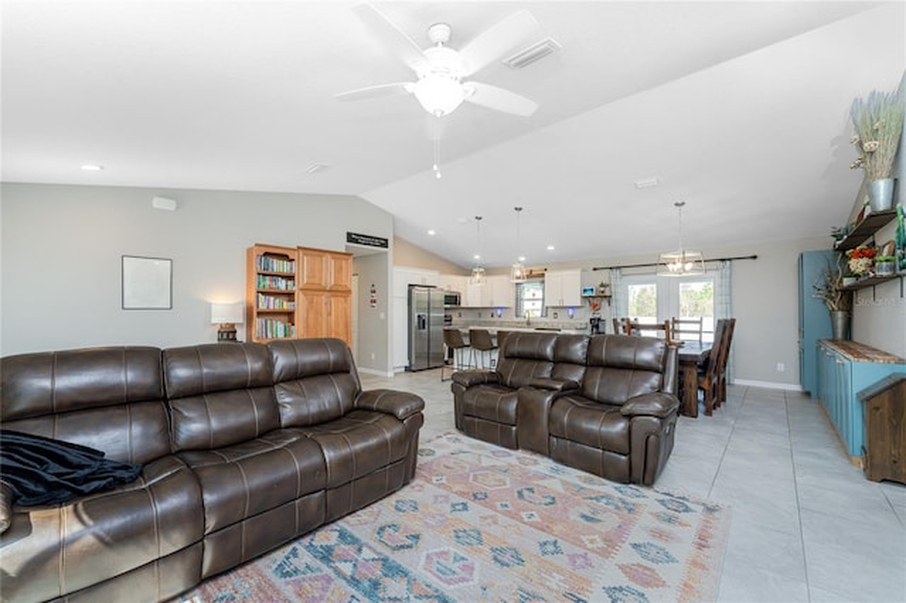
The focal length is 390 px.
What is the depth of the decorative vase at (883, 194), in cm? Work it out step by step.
Endpoints: (881, 178), (881, 211)
Actual size ≈ 24.7 cm
Size in the image = 211 - 178 = 33 px
Distance from the camera = focal length × actual size / size in the image = 390 × 24.7 / 33 = 291.9 cm
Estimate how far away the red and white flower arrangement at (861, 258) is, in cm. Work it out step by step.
Endpoints: (861, 245), (861, 276)
Actual size ≈ 27.0 cm
Size in the image = 276 - 245 = 31 px
Distance from the camera = focal length × actual size / size in the image = 390 × 27.0 / 31 = 339.7 cm
